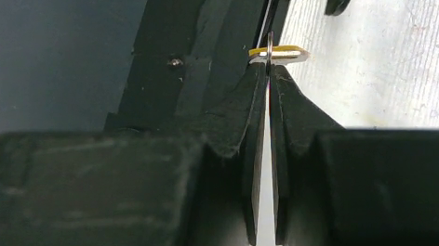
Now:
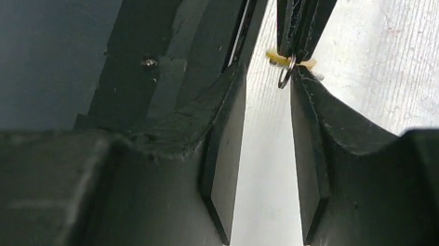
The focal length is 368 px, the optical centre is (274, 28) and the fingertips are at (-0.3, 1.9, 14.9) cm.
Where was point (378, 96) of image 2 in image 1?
[403, 93]
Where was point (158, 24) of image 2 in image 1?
[182, 24]
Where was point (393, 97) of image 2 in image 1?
[419, 94]
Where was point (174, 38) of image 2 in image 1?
[198, 37]
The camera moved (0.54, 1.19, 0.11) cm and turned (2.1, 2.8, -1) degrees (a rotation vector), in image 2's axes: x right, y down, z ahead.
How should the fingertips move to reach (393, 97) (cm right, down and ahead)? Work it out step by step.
Match in image 1: (419, 94)
Lens distortion: small, but there's too little parallax to triangulate reliably
Estimated depth ≈ 32.9 cm
Right of the camera ≈ 10.8 cm
Down from the camera ≈ 6.2 cm
Offset = (right, down, depth) - fingertips = (10.8, 6.2, 32.9) - (-0.3, 1.9, 14.9) = (11.1, 4.3, 18.0) cm
Would the fingertips close on that exact spot? no
